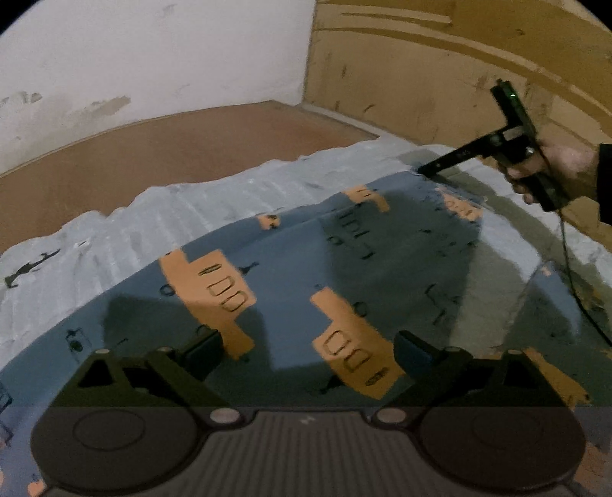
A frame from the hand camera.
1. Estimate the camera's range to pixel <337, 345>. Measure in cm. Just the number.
16.6
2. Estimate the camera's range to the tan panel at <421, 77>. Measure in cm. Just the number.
70.4
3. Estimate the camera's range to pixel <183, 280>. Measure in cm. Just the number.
18.8
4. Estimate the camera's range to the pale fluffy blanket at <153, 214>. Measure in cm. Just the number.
24.8
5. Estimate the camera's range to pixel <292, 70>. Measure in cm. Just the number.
101.9
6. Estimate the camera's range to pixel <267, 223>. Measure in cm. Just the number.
23.3
